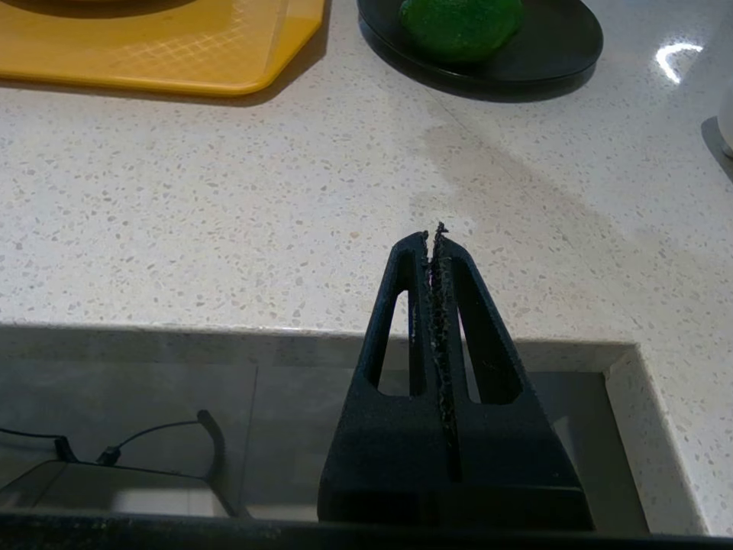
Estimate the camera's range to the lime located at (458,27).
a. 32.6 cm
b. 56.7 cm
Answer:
a
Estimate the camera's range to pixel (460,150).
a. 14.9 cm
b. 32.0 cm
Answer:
b
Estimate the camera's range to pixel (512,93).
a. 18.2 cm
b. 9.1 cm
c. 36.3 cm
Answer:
c
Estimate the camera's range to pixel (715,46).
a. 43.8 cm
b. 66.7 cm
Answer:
a
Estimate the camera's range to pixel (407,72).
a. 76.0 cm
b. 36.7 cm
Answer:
b
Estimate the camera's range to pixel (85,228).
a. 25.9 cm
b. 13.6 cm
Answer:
a
